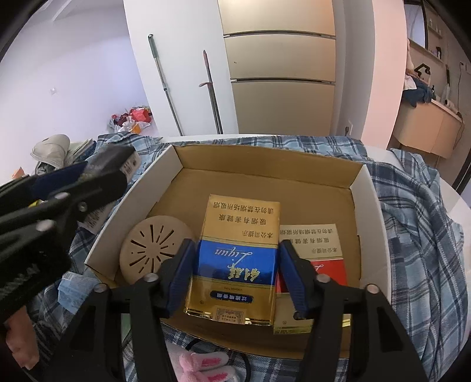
required jaw opening for the gold-and-blue Liqun pack = 51 mm.
measured depth of the cardboard box = 148 mm.
